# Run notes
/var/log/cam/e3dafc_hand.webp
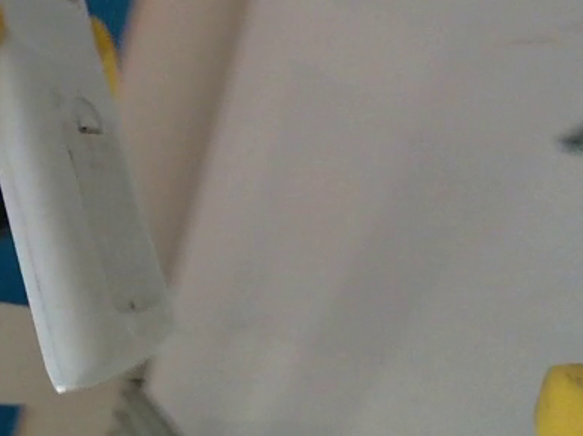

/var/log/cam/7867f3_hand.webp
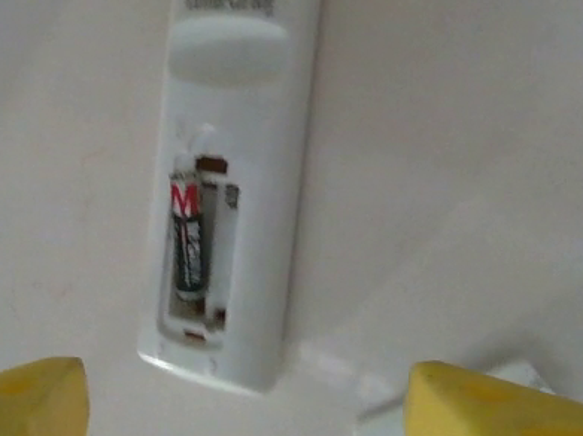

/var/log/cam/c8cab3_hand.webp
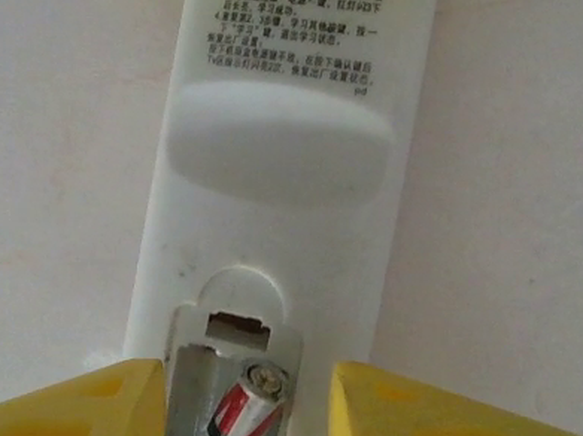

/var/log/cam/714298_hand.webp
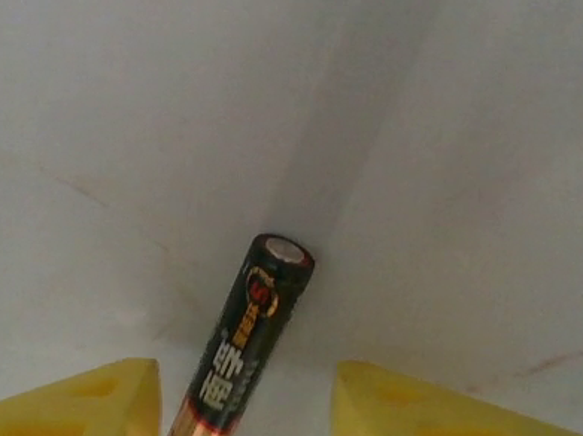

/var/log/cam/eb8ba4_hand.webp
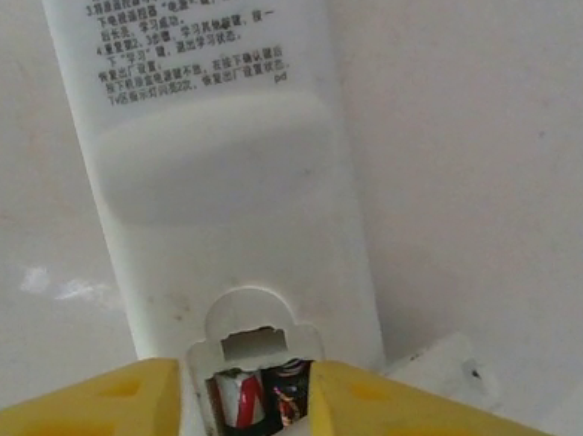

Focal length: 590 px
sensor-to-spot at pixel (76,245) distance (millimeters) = 122
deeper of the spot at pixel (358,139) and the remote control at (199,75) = spot at pixel (358,139)
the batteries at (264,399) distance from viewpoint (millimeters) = 114
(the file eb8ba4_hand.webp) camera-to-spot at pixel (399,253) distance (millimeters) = 126
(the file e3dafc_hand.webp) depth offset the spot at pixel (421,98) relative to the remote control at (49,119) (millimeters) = 287
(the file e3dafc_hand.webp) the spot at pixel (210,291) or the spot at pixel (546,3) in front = spot at pixel (546,3)
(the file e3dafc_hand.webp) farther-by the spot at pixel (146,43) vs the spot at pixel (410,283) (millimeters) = 304
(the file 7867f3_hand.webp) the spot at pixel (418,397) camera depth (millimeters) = 92
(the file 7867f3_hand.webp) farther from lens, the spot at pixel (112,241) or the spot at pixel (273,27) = spot at pixel (112,241)
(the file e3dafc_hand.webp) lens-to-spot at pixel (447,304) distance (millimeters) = 389
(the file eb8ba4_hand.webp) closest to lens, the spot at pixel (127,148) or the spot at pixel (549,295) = spot at pixel (127,148)
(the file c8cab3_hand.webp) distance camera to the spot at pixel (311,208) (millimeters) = 107
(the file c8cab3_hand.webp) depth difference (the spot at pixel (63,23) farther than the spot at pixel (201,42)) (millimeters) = 23
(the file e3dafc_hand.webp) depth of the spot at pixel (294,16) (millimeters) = 628
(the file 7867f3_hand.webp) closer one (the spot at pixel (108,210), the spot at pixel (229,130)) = spot at pixel (229,130)
